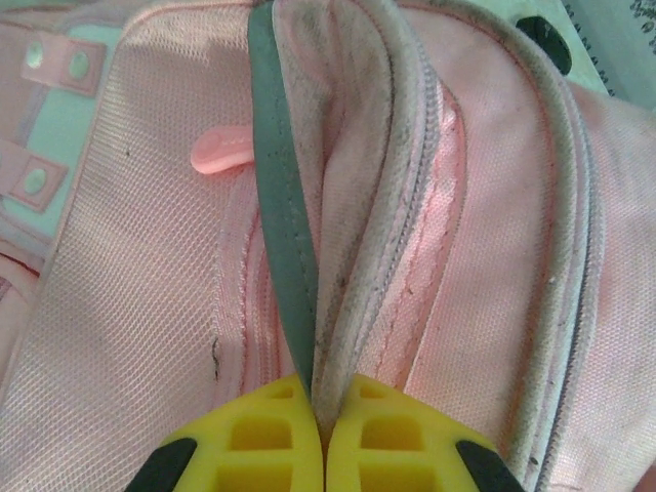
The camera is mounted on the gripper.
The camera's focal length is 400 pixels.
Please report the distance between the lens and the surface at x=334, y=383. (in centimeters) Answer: Around 8.0 centimetres.
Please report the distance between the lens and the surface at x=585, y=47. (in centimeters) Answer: Around 60.4 centimetres.
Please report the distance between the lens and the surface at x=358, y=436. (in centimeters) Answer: Around 6.6 centimetres.
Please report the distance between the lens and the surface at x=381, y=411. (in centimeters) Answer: Around 7.3 centimetres.
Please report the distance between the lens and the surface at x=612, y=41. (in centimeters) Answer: Around 61.3 centimetres.
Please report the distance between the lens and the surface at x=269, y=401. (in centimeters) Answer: Around 7.7 centimetres.
